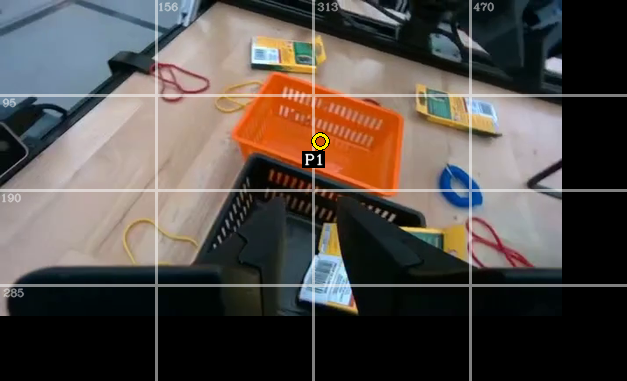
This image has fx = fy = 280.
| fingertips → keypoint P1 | 0.238 m |
